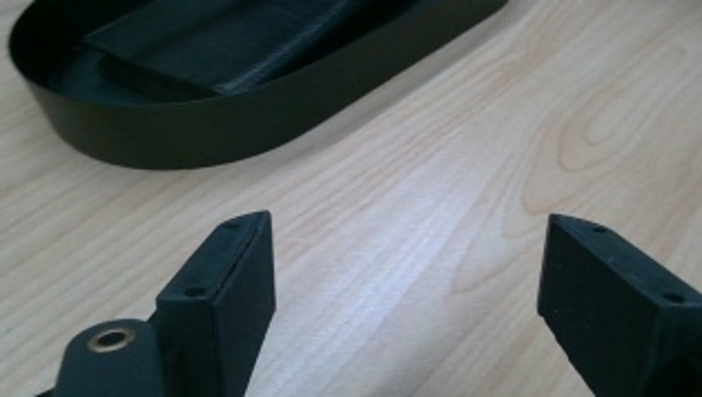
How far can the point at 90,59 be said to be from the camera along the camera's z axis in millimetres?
252

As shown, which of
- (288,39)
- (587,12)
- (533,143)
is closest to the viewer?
(533,143)

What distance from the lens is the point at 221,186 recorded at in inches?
7.37

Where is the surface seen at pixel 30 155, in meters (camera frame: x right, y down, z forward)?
(-0.134, -0.018, 0.203)

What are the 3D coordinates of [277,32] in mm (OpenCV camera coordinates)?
(-34, -77, 227)

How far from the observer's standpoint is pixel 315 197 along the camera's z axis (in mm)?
182

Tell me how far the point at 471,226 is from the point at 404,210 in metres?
0.02

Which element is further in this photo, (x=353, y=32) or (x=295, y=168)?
(x=353, y=32)

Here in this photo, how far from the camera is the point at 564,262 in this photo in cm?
9.0

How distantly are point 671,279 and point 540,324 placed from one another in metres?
0.08

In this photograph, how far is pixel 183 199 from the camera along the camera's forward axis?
18.2cm

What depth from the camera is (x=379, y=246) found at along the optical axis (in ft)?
0.54

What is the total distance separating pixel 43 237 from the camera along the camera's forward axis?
17.1 centimetres

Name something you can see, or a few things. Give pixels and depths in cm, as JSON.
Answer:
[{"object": "tray", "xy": [168, 139], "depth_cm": 18.3}]

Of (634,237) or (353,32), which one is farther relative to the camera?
(353,32)

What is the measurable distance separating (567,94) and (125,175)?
197mm

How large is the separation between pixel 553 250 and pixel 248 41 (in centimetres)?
17.4

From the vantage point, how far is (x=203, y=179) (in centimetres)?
19.0
